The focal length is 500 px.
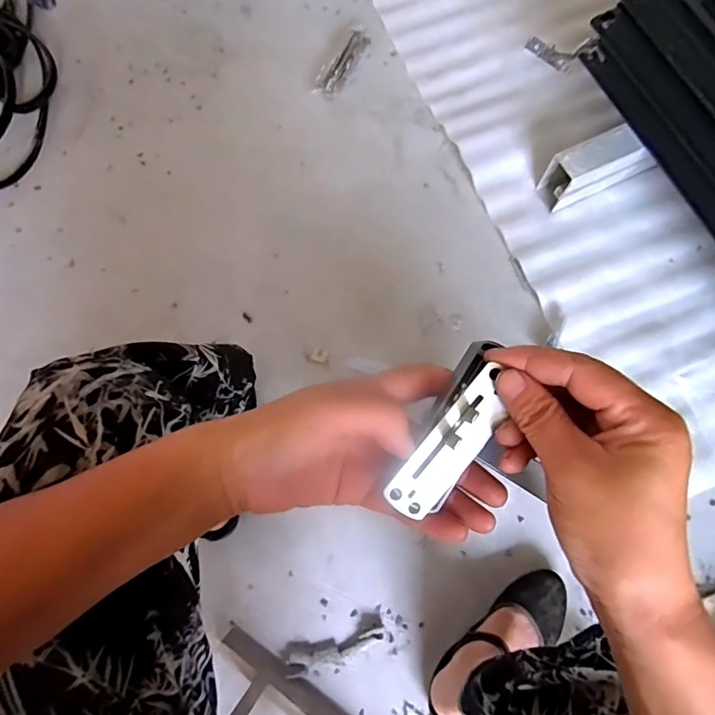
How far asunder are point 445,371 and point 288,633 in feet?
1.99

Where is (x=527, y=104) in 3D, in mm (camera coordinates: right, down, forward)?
(325, -483, 950)

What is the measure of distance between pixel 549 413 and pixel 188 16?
3.847ft

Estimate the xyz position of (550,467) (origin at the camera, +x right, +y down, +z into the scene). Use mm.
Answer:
(88, 51, 228)

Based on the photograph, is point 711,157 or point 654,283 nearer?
point 711,157

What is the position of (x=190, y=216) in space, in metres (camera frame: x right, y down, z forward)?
(-0.302, -0.255, 0.903)

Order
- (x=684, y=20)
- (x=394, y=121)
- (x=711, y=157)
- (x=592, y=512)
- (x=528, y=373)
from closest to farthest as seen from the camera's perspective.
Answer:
(x=592, y=512) → (x=528, y=373) → (x=684, y=20) → (x=711, y=157) → (x=394, y=121)

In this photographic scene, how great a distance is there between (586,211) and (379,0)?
0.63 metres

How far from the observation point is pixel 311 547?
0.76 m

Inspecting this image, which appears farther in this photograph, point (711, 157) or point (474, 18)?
point (474, 18)

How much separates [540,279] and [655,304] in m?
0.20

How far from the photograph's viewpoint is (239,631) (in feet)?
2.37

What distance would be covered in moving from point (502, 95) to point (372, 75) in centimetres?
25.9

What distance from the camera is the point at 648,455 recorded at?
210 millimetres

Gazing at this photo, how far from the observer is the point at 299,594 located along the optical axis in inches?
29.29

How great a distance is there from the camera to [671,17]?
70.4 centimetres

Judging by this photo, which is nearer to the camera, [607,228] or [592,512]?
[592,512]

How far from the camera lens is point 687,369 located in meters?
0.83

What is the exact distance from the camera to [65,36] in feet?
3.36

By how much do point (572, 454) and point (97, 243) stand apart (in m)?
0.93

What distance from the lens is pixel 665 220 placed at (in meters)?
0.91

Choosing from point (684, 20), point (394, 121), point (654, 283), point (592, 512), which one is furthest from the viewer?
point (394, 121)

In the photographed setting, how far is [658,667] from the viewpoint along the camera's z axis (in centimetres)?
20.4
